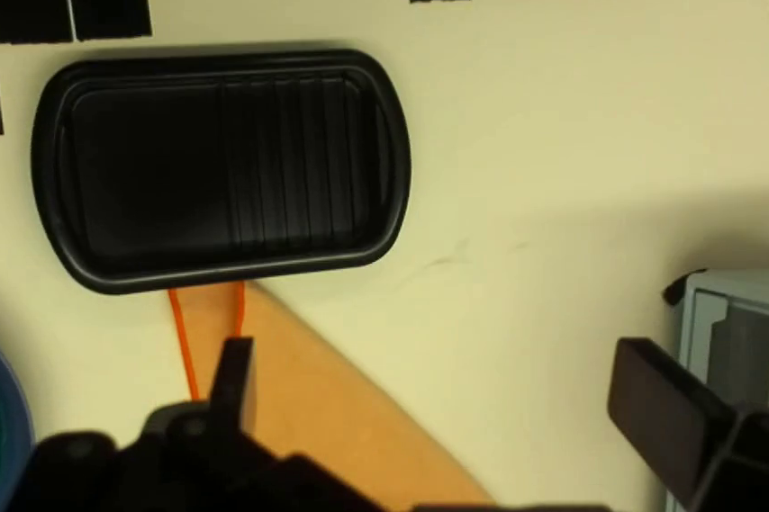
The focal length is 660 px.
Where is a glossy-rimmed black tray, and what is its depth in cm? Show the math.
Location: (221, 166)
Endpoints: (33, 180), (409, 163)
Size in pixels = √((409 - 33)² + (180 - 163)²) = 376 px
True size ≈ 26.1 cm
Depth = focal length × true size / size in pixels = 660 × 26.1 / 376 = 45.8 cm
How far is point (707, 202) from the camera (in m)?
0.568
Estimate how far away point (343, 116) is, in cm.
48.1
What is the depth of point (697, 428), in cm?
12.6
